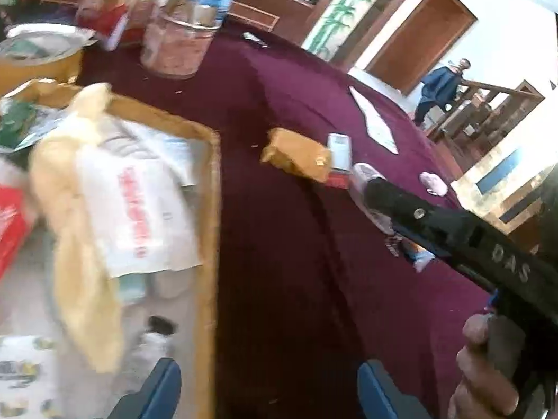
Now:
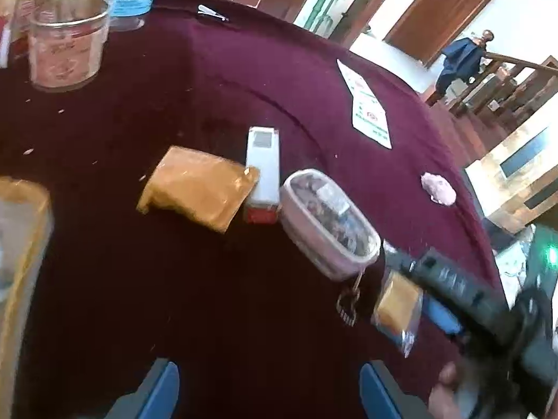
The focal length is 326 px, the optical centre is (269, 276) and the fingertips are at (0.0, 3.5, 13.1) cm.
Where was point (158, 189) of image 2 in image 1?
[278, 150]
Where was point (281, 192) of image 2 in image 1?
[348, 168]
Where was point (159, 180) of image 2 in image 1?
[277, 144]
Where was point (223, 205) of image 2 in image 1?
[321, 167]
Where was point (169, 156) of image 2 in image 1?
[280, 132]
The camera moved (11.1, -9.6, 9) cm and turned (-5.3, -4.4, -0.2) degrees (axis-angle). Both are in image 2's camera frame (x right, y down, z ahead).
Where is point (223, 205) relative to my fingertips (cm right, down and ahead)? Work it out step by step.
Match in image 1: (321, 167)
Lens distortion: small
Without the rotation = (321, 167) rotated by (5.3, 4.4, 0.2) degrees = (350, 130)
Disparity in x = 350 − 223 = 127 px
Pixels from centre = 350 − 269 = 81 px
Depth = (focal length × move right − pixels from centre × move ahead) / disparity = (326 × 11.1 − 81 × 9) / 127 = (3618.6 − 729) / 127 = 2889.6 / 127 = 22.8 cm
Right of the camera ≈ -3.3 cm
Down from the camera ≈ -5.1 cm
Offset = (right, down, depth) − fingertips = (-3.3, -5.1, 22.8) − (0.0, 3.5, 13.1) = (-3.3, -8.6, 9.7) cm
Would the fingertips close on that exact spot? no
